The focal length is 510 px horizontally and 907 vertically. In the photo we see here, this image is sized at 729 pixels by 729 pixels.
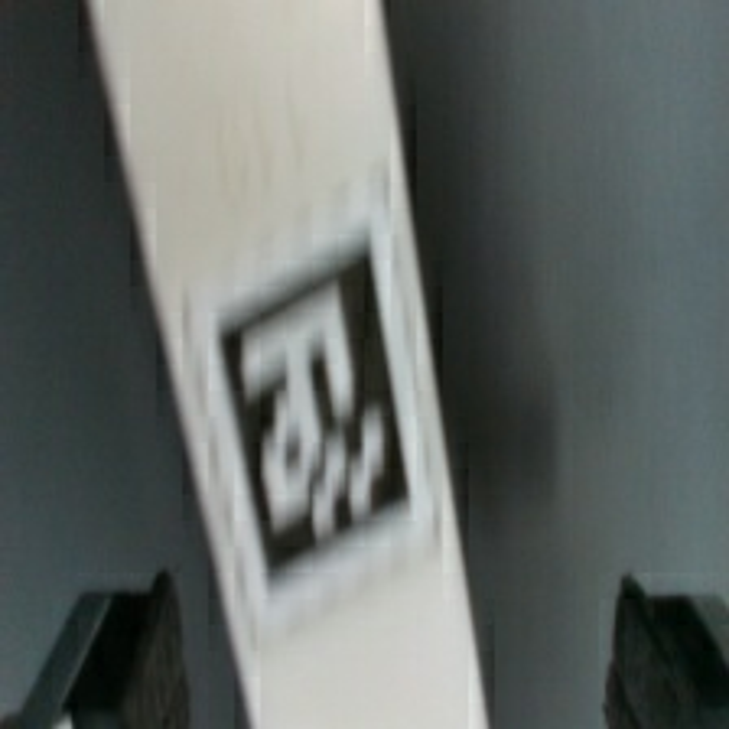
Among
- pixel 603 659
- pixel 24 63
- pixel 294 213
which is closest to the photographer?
pixel 294 213

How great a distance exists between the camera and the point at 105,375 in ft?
0.314

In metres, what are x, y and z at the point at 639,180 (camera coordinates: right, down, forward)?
(0.049, -0.018, 0.094)

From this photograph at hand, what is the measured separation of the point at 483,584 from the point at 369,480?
48 mm

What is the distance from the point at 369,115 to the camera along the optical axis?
0.061m

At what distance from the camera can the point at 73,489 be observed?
0.098m

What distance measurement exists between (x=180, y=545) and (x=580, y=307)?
0.081 m

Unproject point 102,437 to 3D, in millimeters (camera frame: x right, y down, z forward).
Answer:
(-50, 8, 97)

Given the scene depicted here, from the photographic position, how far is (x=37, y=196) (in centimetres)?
9.1

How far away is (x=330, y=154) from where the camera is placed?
0.202 ft

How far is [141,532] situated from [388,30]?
0.231ft

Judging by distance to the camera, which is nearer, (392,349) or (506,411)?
(392,349)

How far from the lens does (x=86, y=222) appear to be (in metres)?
0.092

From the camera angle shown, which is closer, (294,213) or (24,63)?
(294,213)

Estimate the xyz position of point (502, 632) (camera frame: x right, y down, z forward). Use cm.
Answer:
(2.8, 3.2, 10.7)

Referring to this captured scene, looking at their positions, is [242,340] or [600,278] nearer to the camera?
[242,340]

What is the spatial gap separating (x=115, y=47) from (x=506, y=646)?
9.3 centimetres

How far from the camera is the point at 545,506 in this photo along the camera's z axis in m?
0.103

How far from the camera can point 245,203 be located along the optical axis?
62 mm

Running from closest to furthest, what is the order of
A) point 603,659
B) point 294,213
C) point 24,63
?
point 294,213 < point 24,63 < point 603,659

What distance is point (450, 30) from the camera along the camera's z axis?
0.089m

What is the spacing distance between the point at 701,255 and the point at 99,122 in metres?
0.110

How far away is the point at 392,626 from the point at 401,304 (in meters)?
0.025
